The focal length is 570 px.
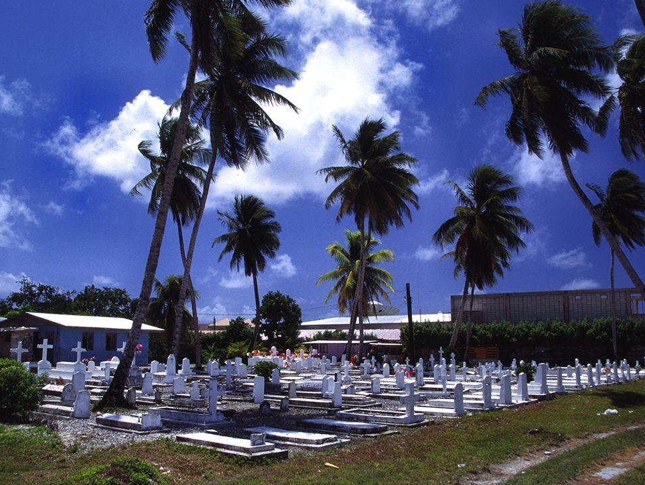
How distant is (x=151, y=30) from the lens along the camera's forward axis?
17209 millimetres

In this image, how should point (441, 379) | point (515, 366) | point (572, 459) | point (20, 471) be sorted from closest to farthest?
point (20, 471), point (572, 459), point (441, 379), point (515, 366)

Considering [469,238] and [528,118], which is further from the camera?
[469,238]

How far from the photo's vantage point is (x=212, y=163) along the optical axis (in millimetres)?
26379

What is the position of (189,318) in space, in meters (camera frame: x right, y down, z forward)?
(-10.95, 6.26, 47.46)

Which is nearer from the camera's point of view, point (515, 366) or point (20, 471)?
point (20, 471)

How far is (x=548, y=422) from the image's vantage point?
1302 centimetres

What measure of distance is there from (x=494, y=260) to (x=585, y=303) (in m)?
12.2

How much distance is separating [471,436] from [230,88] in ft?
54.0

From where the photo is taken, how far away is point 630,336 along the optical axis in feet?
127

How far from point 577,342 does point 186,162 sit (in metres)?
29.5

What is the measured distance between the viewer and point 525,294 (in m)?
46.9

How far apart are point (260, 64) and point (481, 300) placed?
31.6 meters

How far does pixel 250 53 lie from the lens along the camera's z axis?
2482cm

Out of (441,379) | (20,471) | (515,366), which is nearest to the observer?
(20,471)

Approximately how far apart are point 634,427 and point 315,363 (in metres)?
19.0

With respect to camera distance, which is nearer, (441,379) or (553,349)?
(441,379)

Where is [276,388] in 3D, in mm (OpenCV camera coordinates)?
(-1656, 5214, 20549)

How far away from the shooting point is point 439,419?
13575 mm

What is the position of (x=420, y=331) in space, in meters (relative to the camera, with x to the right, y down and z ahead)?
(7.69, 6.91, 44.65)

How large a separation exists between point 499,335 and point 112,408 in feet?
112

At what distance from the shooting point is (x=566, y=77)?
2339 cm

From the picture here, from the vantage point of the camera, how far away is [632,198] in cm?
3094
